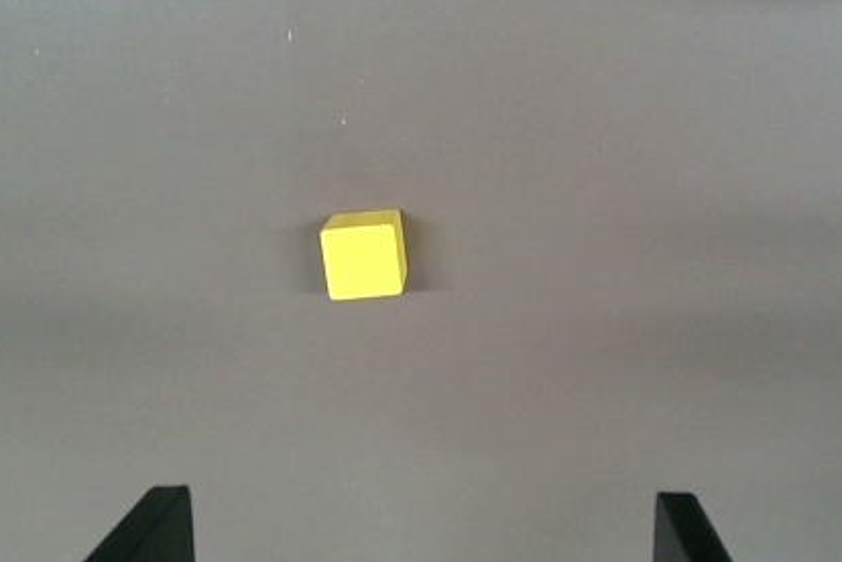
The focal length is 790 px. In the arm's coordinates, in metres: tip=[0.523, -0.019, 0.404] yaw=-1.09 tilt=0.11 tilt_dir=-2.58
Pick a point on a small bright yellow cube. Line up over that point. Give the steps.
Small bright yellow cube: at (363, 243)
Where the gripper would land: (456, 183)
Error right in the image ≈ -0.061 m
Error up in the image ≈ -0.031 m
Image right, in the arm's axes = (cos(yaw), sin(yaw)) = (cos(-1.09), sin(-1.09)) = (0.462, -0.887)
Image up, in the arm's axes = (-sin(yaw), cos(yaw)) = (0.887, 0.462)
Move = error right · image right + error up · image up = -0.061 · (0.462, -0.887) + (-0.031) · (0.887, 0.462) = (-0.056, 0.040) m
New position = tip + move = (0.523, -0.019) + (-0.056, 0.040) = (0.467, 0.021) m
Length of the move = √((-0.056)² + 0.040²) = 0.069 m
Already lined up (within 0.02 m)? 0.069 ≥ 0.02, so no
